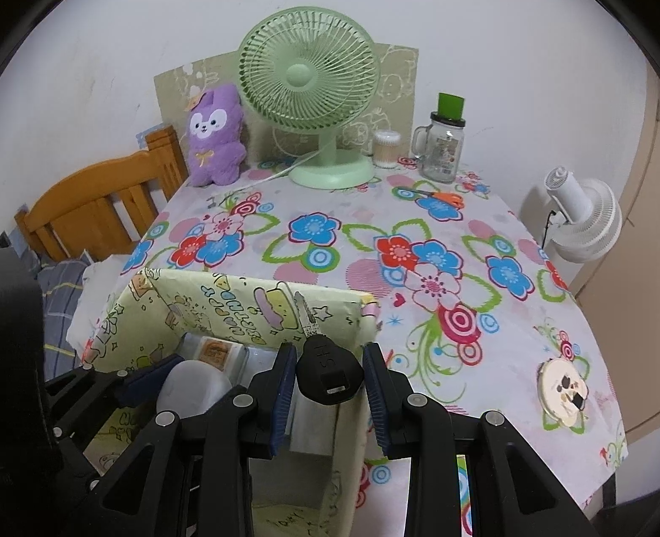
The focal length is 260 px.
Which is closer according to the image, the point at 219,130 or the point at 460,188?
the point at 219,130

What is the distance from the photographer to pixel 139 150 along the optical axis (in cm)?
49.6

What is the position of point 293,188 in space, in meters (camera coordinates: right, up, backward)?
(-0.067, 0.149, -0.465)

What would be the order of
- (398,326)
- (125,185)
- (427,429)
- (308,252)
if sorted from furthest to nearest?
(125,185)
(308,252)
(398,326)
(427,429)

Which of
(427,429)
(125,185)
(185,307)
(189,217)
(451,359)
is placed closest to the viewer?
(427,429)

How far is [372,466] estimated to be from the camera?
15.8 cm

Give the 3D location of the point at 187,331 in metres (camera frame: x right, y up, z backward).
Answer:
(-0.145, -0.062, -0.230)

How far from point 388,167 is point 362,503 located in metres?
0.570

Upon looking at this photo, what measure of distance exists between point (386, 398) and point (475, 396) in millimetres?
181

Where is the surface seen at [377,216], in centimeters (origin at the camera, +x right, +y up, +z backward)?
(7.3, 8.1, -39.2)

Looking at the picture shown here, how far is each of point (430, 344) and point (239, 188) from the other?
434mm

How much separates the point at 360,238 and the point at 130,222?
73.0 cm

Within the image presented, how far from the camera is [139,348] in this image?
171mm

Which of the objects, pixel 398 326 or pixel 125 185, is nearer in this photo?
pixel 398 326

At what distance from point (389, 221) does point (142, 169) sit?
1.982 feet

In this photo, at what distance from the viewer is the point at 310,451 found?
0.425ft

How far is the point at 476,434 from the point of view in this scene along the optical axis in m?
0.060

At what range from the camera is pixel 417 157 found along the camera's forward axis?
0.569 m

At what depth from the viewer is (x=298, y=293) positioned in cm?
16.5

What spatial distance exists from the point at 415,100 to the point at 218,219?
1.630 feet

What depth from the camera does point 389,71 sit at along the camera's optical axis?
439mm

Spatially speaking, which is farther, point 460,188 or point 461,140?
point 460,188

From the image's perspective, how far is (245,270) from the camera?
1.034 ft
